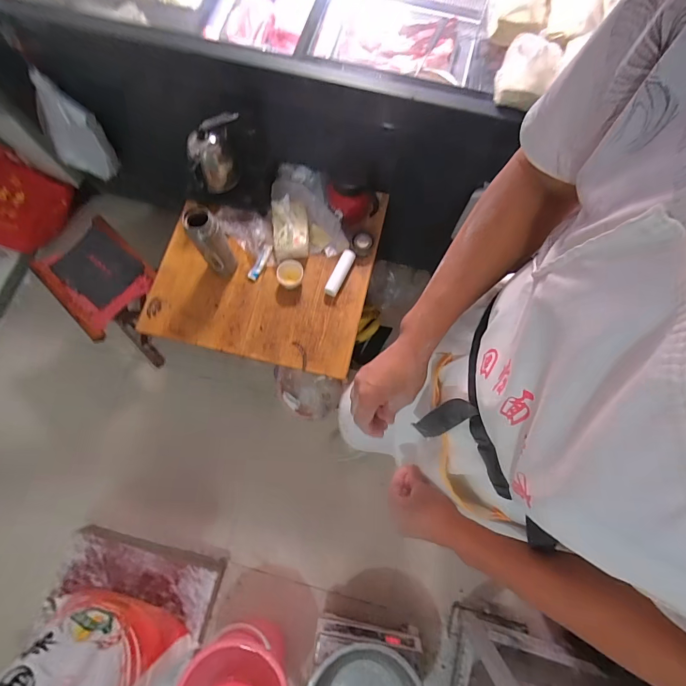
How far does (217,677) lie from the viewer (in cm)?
101.8

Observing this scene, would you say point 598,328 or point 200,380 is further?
point 200,380

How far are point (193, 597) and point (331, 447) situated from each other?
66.6cm

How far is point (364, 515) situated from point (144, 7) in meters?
1.879

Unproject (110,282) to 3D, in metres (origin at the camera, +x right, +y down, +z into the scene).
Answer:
(-0.739, -0.192, 1.162)

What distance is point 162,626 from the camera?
3.681ft

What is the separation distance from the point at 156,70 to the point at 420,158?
0.733m

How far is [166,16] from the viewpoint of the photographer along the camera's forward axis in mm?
1188

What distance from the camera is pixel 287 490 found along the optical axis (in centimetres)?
140.6

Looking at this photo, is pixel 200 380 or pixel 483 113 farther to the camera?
pixel 200 380

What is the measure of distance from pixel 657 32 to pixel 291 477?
57.20 inches

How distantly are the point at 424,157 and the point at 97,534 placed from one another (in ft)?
5.418

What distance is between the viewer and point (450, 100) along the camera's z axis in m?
0.844

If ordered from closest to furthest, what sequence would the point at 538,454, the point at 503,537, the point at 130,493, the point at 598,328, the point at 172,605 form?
the point at 598,328
the point at 538,454
the point at 503,537
the point at 172,605
the point at 130,493

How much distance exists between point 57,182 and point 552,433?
79.14 inches

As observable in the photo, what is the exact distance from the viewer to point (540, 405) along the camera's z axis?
0.872 ft

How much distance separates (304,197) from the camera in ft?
3.609

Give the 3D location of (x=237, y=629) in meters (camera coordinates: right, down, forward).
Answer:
(-0.322, 0.875, 1.117)

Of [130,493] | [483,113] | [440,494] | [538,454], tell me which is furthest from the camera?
[130,493]

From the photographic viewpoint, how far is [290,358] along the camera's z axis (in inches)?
39.93

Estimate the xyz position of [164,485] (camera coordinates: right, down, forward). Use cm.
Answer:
(-68.7, 55.1, 140.9)

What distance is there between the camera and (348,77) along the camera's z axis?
0.852m

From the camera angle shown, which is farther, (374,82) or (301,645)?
(301,645)
